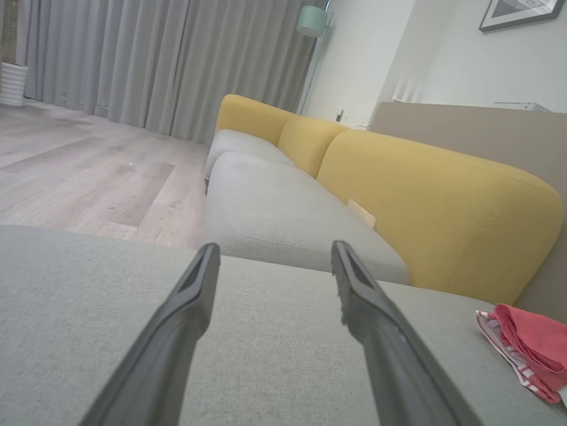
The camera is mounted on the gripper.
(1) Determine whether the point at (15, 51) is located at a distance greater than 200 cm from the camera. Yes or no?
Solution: Yes.
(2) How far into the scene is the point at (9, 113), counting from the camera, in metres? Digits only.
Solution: 2.246
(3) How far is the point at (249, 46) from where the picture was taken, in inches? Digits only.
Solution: 135.2
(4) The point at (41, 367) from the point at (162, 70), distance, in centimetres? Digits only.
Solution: 374.8
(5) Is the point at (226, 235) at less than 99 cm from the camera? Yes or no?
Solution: Yes.
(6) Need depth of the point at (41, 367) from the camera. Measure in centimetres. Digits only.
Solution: 20.9
